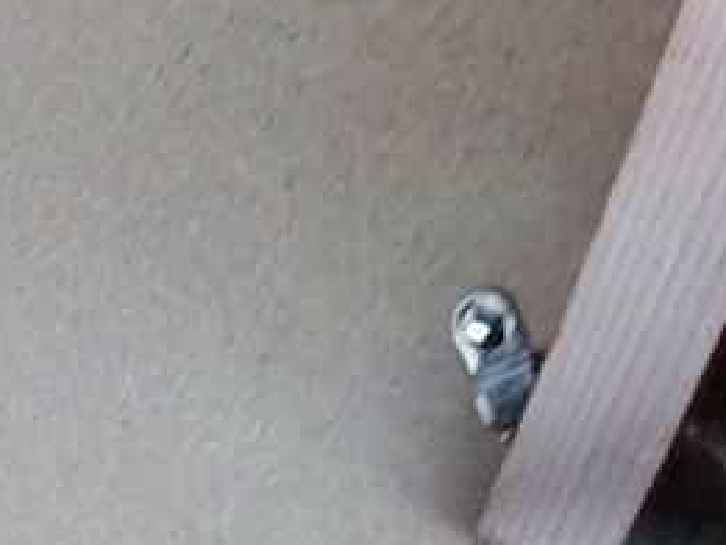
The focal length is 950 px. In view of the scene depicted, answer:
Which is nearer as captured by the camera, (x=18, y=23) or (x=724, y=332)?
(x=724, y=332)

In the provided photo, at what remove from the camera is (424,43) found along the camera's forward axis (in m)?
0.114

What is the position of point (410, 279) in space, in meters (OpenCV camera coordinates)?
(0.006, 0.001, 0.120)

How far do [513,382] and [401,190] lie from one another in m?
0.027

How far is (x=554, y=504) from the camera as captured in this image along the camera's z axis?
0.106 metres

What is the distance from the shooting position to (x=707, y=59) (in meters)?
0.089

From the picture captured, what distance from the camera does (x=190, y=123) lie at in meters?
0.133

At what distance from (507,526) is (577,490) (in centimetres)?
1.0

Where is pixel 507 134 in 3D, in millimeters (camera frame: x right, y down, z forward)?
(17, -16, 111)

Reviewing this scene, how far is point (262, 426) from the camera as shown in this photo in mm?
135

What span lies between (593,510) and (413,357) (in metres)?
0.031

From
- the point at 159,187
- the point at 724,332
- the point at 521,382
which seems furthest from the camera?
the point at 159,187

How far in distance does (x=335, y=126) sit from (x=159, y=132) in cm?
3.0

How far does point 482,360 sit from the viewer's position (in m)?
0.116

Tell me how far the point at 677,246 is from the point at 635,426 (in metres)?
0.021

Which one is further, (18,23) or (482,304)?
(18,23)

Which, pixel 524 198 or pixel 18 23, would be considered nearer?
pixel 524 198

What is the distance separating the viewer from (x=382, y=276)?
12.2 centimetres

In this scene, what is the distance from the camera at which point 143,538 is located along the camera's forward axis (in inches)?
5.93

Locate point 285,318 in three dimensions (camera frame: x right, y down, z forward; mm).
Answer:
(-11, 6, 130)

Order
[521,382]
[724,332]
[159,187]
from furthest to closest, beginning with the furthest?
[159,187]
[521,382]
[724,332]

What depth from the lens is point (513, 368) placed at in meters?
0.114

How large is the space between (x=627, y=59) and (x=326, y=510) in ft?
0.241
